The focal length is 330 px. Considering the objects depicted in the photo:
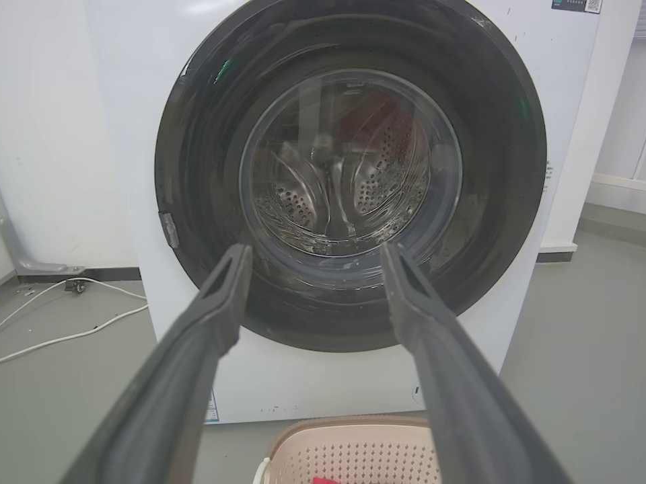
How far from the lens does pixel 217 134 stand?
1.258 ft

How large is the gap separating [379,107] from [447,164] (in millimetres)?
126

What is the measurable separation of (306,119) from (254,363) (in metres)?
0.404

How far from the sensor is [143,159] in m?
0.402

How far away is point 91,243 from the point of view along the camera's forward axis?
3.541 feet

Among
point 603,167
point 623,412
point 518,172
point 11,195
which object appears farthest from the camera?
point 603,167

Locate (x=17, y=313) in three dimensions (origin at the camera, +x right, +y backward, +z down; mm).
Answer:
(-927, -976, 219)

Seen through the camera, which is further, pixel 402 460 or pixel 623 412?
pixel 623 412

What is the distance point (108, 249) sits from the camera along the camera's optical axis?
43.16 inches

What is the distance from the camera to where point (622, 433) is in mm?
635

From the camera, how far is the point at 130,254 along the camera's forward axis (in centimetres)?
109.9

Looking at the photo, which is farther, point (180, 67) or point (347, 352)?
point (347, 352)

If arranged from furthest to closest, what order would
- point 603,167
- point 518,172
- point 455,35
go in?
point 603,167, point 518,172, point 455,35

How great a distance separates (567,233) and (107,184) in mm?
1588

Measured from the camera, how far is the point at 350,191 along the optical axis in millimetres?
503

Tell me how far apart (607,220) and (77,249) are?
215.9 centimetres

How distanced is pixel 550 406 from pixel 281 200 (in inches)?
28.13

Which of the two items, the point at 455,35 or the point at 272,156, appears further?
the point at 272,156

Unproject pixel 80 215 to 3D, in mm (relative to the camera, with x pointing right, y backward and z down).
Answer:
(-772, -1032, -85)

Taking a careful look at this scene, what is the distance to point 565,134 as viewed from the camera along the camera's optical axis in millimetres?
435

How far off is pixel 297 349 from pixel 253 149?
1.095ft

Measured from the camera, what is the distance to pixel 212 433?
2.092ft

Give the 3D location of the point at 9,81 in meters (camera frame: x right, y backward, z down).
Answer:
(-0.849, -0.841, -0.435)
